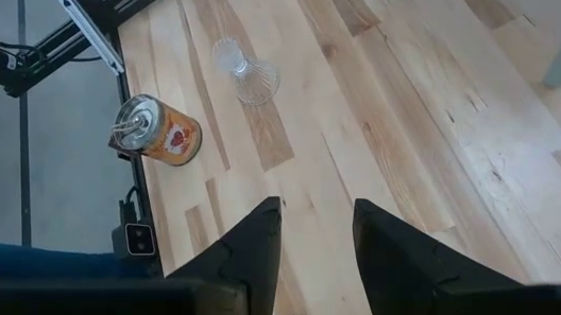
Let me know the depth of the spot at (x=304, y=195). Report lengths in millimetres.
Roughly 419mm.
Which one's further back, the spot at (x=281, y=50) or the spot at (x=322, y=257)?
The spot at (x=281, y=50).
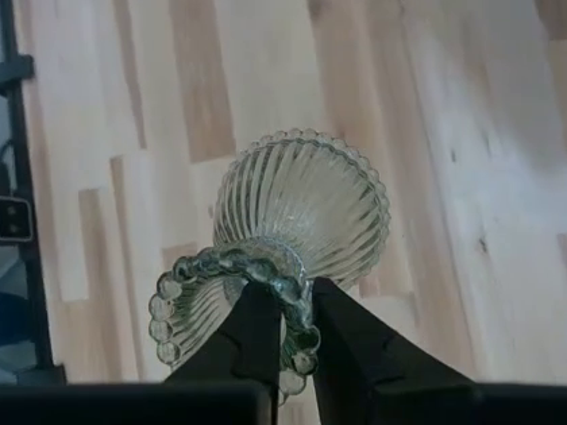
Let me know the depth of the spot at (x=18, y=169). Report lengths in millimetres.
Roughly 449mm.
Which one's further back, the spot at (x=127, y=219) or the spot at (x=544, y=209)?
The spot at (x=127, y=219).
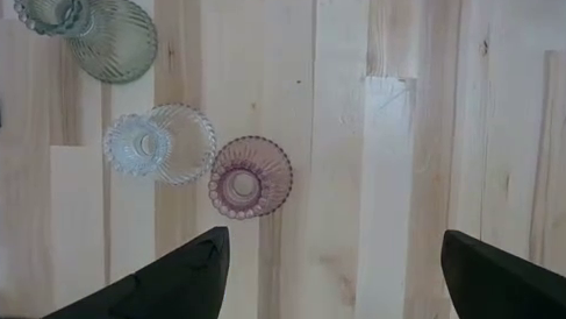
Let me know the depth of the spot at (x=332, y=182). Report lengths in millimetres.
Roughly 321mm.
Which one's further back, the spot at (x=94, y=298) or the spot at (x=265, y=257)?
The spot at (x=265, y=257).
